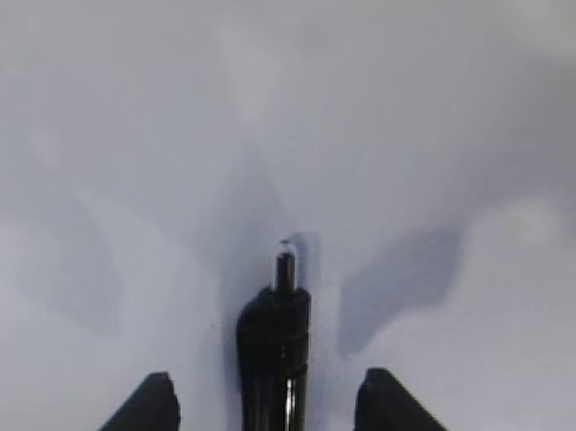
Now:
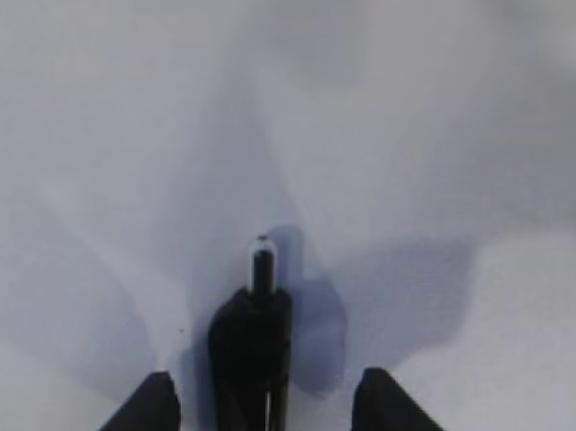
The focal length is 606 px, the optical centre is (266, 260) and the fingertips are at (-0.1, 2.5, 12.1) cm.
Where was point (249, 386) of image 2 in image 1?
[271, 375]
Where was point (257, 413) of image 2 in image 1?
[278, 399]
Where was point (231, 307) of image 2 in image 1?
[256, 304]
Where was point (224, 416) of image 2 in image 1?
[249, 403]
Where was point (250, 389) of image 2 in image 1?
[273, 378]
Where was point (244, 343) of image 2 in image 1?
[268, 335]
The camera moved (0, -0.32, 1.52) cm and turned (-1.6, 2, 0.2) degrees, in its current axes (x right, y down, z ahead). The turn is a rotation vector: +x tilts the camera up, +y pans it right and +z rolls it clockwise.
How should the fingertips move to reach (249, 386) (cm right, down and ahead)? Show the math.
Match in image 1: (271, 375)
Lens distortion: small
With the camera's turn undone = (271, 375) rotated by (1.6, -2, -0.2) degrees = (250, 358)
Shift in y = 358 − 386 = -28 px
Pixels from centre = 358 − 260 = 98 px
Depth = (focal length × move down − pixels from centre × move ahead) ÷ shift = (606 × (-0.32) − 98 × 1.52) ÷ (-28) = (-193.92 − 148.96) ÷ (-28) = -342.88 ÷ (-28) = 12.2 cm
Right of the camera = (x − centre x) × depth ÷ focal length = (249 − 266) × 12.2 ÷ 606 = -0.3 cm
Down from the camera = (y − centre y) × depth ÷ focal length = (386 − 260) × 12.2 ÷ 606 = 2.5 cm
Offset = (right, down, depth) − fingertips = (-0.3, 2.5, 12.2) − (-0.1, 2.5, 12.1) = (-0.2, 0.0, 0.1) cm
Between the fingers? yes
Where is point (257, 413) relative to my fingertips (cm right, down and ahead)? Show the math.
Match in image 1: (278, 399)
Lens distortion: small
With the camera's turn undone = (278, 399) rotated by (1.6, -2, -0.2) degrees = (257, 381)
Shift in y = 381 − 413 = -32 px
Pixels from centre = 381 − 260 = 121 px
Depth = (focal length × move down − pixels from centre × move ahead) ÷ shift = (606 × (-0.32) − 121 × 1.52) ÷ (-32) = (-193.92 − 183.92) ÷ (-32) = -377.84 ÷ (-32) = 11.8 cm
Right of the camera = (x − centre x) × depth ÷ focal length = (257 − 266) × 11.8 ÷ 606 = -0.2 cm
Down from the camera = (y − centre y) × depth ÷ focal length = (413 − 260) × 11.8 ÷ 606 = 3.0 cm
Offset = (right, down, depth) − fingertips = (-0.2, 3.0, 11.8) − (-0.1, 2.5, 12.1) = (-0.1, 0.5, -0.3) cm
Between the fingers? yes
